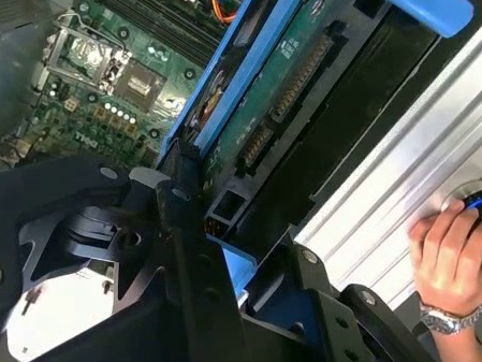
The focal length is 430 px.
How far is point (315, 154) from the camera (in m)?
0.120
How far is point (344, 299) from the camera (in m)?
0.122
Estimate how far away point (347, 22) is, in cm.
10.5
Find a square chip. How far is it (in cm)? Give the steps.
Position in the image: (139, 86)
Opposite edges: (122, 75), (157, 95)
Apparent size = √((157 − 122)² + (95 − 75)²) = 40 px
Physical size ≈ 4.1 cm
Distance from the camera = focal length × physical size / apparent size = 430 × 4.1 / 40 = 44.1 cm
